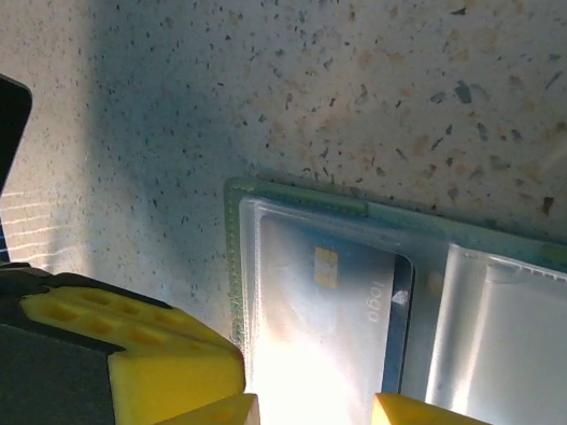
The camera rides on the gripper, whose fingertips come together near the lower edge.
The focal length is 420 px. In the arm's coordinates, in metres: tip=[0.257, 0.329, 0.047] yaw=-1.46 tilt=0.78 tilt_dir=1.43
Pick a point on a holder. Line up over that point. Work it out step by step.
Holder: pixel (394, 216)
Spot straight below the gripper: (387, 366)
Error right in the image ≈ -0.004 m
Error up in the image ≈ 0.040 m
Image right, in the arm's axes = (cos(yaw), sin(yaw)) = (cos(-1.46), sin(-1.46)) = (0.111, -0.994)
Image up, in the arm's axes = (-sin(yaw), cos(yaw)) = (0.994, 0.111)
Move = error right * image right + error up * image up = -0.004 * (0.111, -0.994) + 0.040 * (0.994, 0.111) = (0.039, 0.008) m
Target = tip + move = (0.257, 0.329) + (0.039, 0.008) = (0.296, 0.337) m
Distance to move = sqrt(0.039^2 + 0.008^2) = 0.040 m
Lined up before moving (within 0.02 m)? 0.040 >= 0.02, so no
